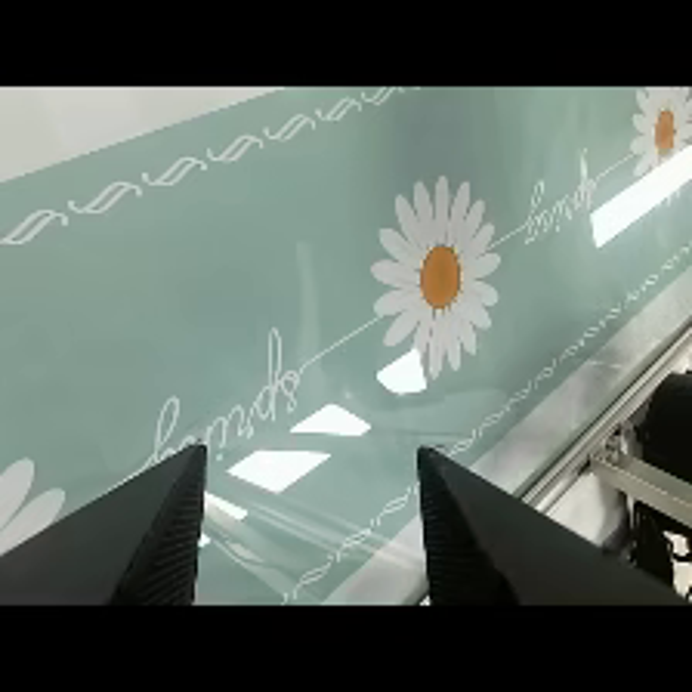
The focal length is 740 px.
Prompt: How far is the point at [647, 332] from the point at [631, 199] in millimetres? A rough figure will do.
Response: 118

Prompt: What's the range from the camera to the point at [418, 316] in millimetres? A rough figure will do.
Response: 437

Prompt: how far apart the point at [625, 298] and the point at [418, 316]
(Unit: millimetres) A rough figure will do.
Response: 255

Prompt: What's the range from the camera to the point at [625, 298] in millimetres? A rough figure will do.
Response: 604

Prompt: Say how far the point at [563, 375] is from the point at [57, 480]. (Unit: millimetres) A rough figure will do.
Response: 385

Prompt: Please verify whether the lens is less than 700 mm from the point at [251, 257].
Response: Yes

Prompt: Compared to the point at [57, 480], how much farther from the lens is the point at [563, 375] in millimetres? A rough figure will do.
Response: 254

